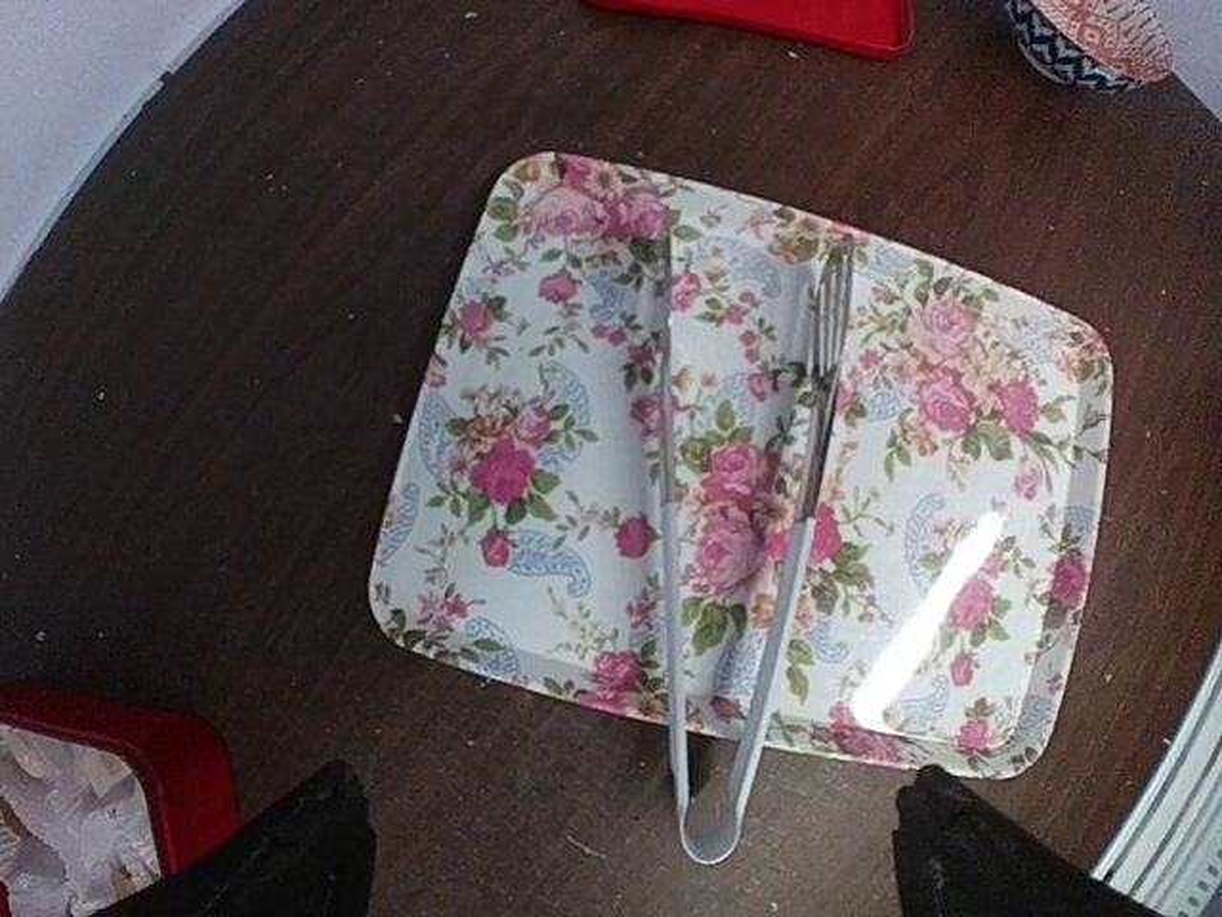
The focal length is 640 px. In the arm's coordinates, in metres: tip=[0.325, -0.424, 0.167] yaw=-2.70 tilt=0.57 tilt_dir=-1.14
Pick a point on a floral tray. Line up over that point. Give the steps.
Floral tray: pixel (520, 553)
Spot straight below the gripper: (632, 671)
Gap right in the picture ≈ -0.044 m
Gap up in the picture ≈ 0.045 m
Picture right, in the arm's axes = (cos(yaw), sin(yaw)) = (cos(-2.70), sin(-2.70)) = (-0.904, -0.427)
Picture up, in the arm's axes = (-sin(yaw), cos(yaw)) = (0.427, -0.904)
Move = gap right × picture right + gap up × picture up = -0.044 × (-0.904, -0.427) + 0.045 × (0.427, -0.904) = (0.059, -0.022) m
Goal = tip + move = (0.325, -0.424) + (0.059, -0.022) = (0.384, -0.446) m
Distance to move = √(0.059² + (-0.022)²) = 0.063 m
Lined up before the move (within 0.02 m)? 0.063 ≥ 0.02, so no
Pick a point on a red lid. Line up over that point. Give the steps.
Red lid: pixel (860, 27)
Spot straight below the gripper: (632, 671)
Gap right in the picture ≈ 0.124 m
Gap up in the picture ≈ 0.322 m
Picture right, in the arm's axes = (cos(yaw), sin(yaw)) = (cos(-2.70), sin(-2.70)) = (-0.904, -0.427)
Picture up, in the arm's axes = (-sin(yaw), cos(yaw)) = (0.427, -0.904)
Move = gap right × picture right + gap up × picture up = 0.124 × (-0.904, -0.427) + 0.322 × (0.427, -0.904) = (0.025, -0.344) m
Goal = tip + move = (0.325, -0.424) + (0.025, -0.344) = (0.350, -0.768) m
Distance to move = √(0.025² + (-0.344)²) = 0.345 m
Lined up before the move (within 0.02 m)? 0.345 ≥ 0.02, so no
